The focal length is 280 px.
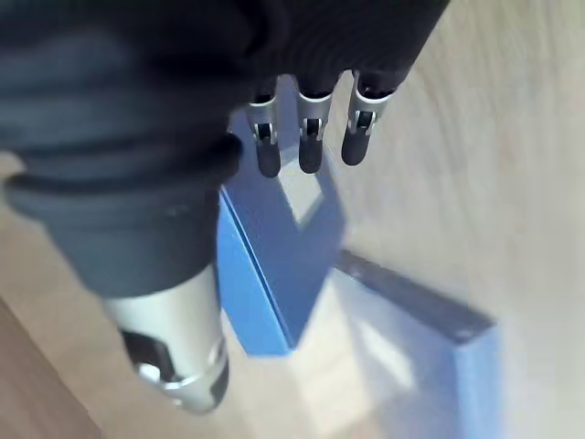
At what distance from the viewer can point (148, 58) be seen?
3.8cm

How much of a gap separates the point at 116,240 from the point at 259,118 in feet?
0.283

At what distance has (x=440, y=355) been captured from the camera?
20.9 cm

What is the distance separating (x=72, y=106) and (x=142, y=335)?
7.3 centimetres

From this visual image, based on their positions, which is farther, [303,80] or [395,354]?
[395,354]

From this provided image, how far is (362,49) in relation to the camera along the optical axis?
0.062 m

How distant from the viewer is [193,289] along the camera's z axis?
8.5cm

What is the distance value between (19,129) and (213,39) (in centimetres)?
3.3

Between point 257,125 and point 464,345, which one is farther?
point 464,345

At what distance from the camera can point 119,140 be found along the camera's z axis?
0.042 meters

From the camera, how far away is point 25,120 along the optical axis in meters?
0.041

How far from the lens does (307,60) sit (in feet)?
0.199

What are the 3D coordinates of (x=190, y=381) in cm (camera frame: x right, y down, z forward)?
(-3.5, 5.7, 10.4)

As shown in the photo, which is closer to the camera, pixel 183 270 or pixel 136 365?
pixel 183 270

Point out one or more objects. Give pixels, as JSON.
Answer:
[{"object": "folder", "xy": [260, 275]}]

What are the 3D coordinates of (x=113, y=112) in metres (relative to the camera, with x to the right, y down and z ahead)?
(-0.024, -0.017, 0.039)

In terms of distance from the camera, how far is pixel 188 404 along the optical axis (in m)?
0.113

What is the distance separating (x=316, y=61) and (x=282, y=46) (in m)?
0.011
